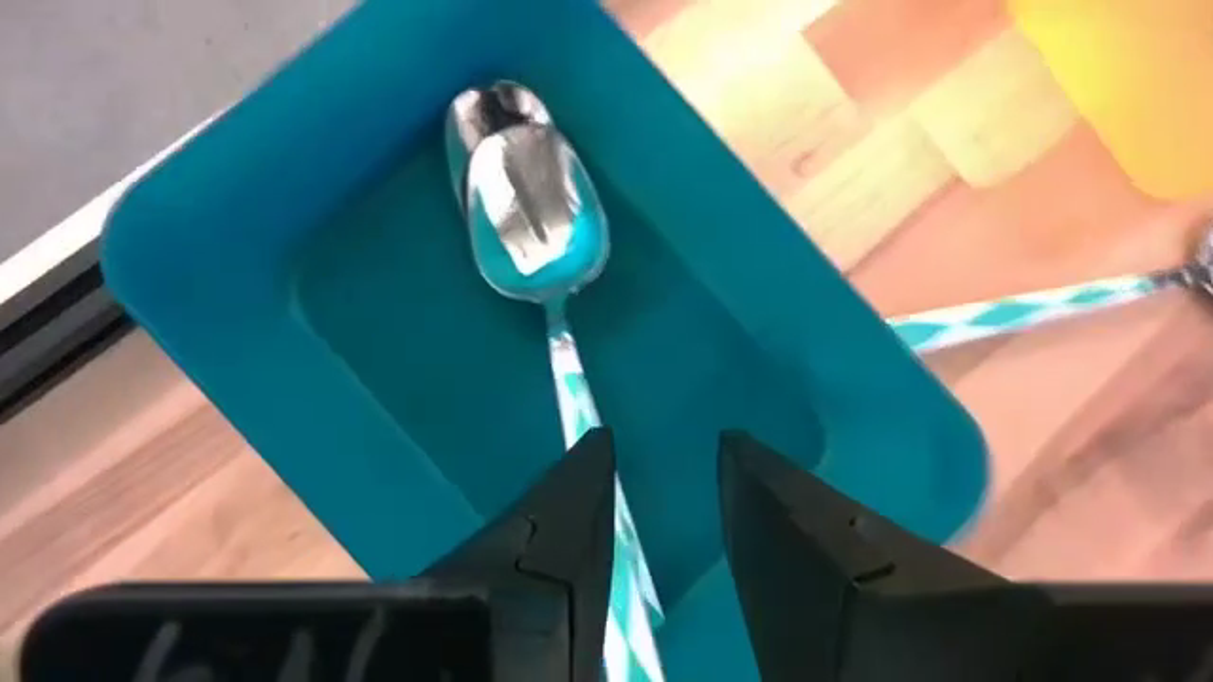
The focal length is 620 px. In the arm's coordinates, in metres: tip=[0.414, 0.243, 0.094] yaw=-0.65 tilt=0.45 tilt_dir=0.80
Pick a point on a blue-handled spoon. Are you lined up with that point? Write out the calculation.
Blue-handled spoon: at (531, 209)
Spot straight below the gripper: (628, 433)
Error right in the picture ≈ -0.030 m
Error up in the picture ≈ 0.065 m
Picture right, in the arm's axes = (cos(yaw), sin(yaw)) = (cos(-0.65), sin(-0.65)) = (0.796, -0.605)
Picture up, in the arm's axes = (-sin(yaw), cos(yaw)) = (0.605, 0.796)
Move = error right × picture right + error up × picture up = -0.030 × (0.796, -0.605) + 0.065 × (0.605, 0.796) = (0.015, 0.070) m
Target = tip + move = (0.414, 0.243) + (0.015, 0.070) = (0.429, 0.313) m
Distance to move = √(0.015² + 0.070²) = 0.072 m
Lined up (within 0.02 m)? 0.072 ≥ 0.02, so no
